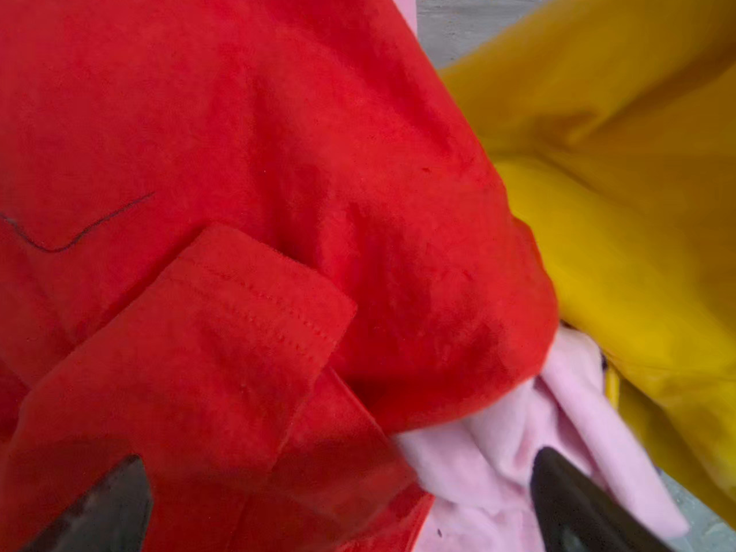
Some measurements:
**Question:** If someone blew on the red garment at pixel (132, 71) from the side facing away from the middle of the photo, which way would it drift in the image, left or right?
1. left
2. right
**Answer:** 2.

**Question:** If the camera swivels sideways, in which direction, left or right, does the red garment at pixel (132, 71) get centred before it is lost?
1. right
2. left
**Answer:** 2.

